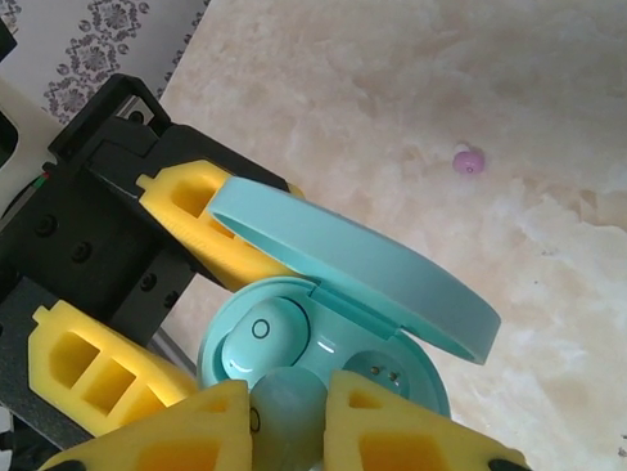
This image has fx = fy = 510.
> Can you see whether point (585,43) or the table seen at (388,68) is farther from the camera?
the table seen at (388,68)
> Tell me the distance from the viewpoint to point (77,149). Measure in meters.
0.147m
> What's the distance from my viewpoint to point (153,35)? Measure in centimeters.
65.9cm
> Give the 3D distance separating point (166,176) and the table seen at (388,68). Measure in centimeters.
35.1cm
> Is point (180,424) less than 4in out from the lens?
yes
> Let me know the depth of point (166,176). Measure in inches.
5.2in
